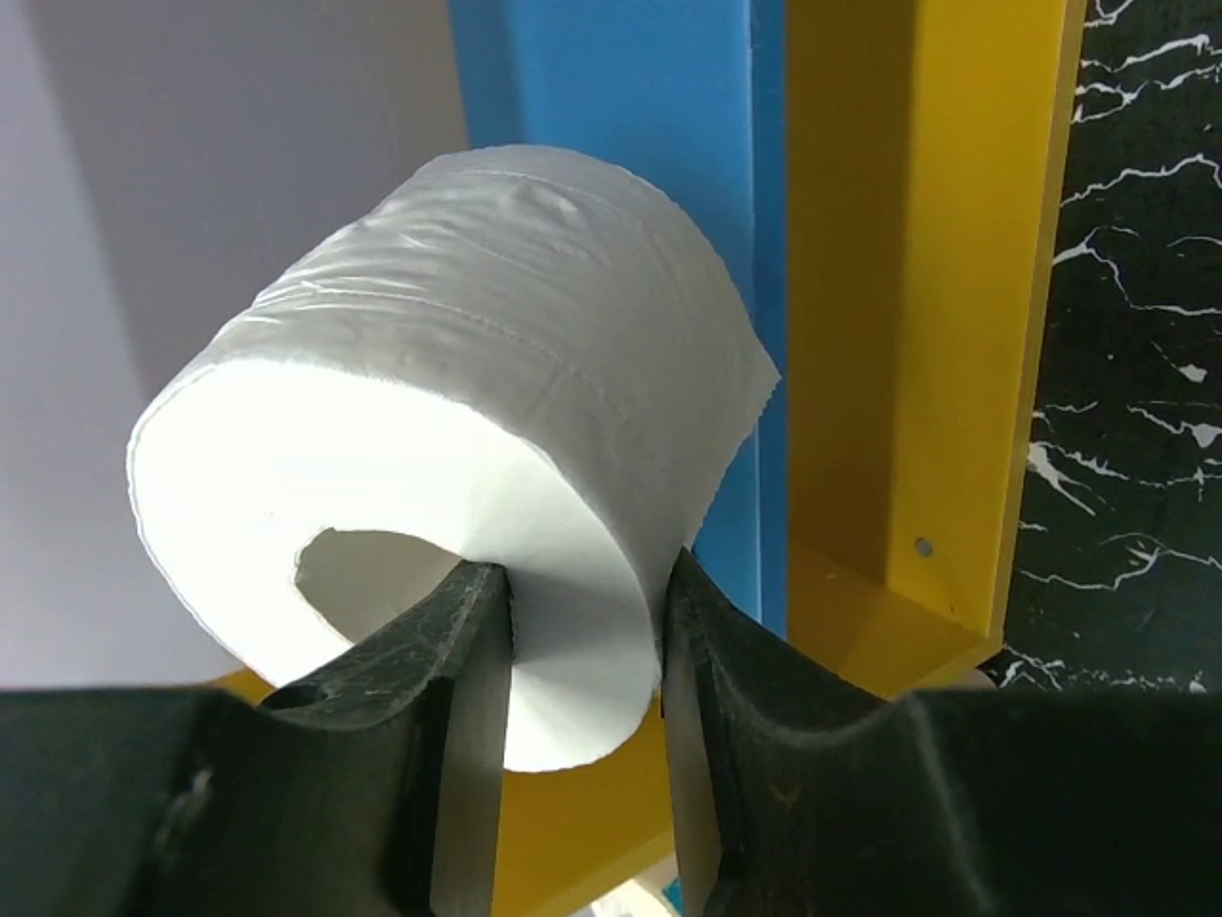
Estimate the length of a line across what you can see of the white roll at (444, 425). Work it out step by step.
True size: about 8.6 cm
Edges: (218, 336), (698, 525)
Apparent size = sqrt((698 - 218)^2 + (525 - 336)^2) = 516 px
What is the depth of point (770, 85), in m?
0.188
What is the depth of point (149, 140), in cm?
33.4
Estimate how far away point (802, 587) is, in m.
0.389
